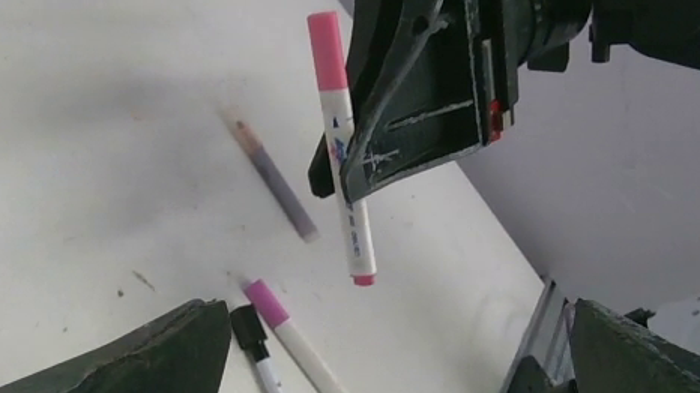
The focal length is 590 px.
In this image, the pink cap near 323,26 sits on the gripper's left.
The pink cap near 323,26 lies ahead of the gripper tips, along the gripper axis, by 0.131 m.
